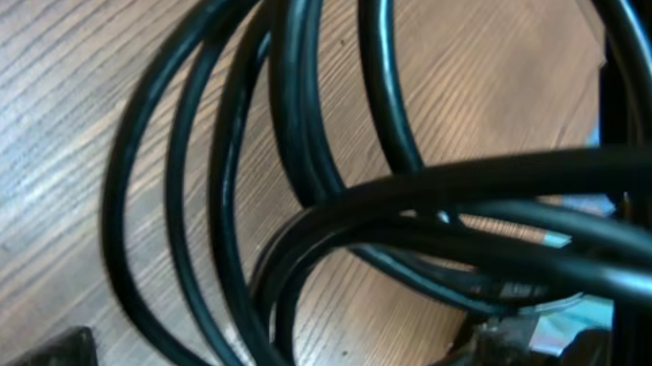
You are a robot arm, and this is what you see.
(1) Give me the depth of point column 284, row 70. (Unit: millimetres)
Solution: About 89 millimetres
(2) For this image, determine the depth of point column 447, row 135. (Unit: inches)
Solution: About 19 inches
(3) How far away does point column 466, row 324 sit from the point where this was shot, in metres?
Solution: About 0.45 metres
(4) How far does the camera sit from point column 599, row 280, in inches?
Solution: About 3 inches
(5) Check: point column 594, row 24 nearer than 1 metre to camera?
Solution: Yes
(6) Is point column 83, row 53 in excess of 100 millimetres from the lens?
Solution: Yes
